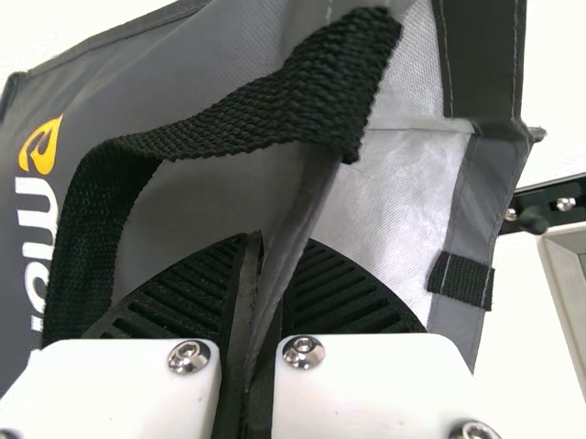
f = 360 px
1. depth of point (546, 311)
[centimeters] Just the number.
49.1
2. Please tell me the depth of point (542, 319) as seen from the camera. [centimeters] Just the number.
49.6
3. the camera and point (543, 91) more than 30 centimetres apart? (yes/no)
yes
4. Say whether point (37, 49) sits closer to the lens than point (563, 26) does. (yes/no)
no
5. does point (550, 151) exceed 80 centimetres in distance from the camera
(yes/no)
no
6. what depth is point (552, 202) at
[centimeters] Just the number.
31.9
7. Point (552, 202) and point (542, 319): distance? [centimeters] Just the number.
26.2
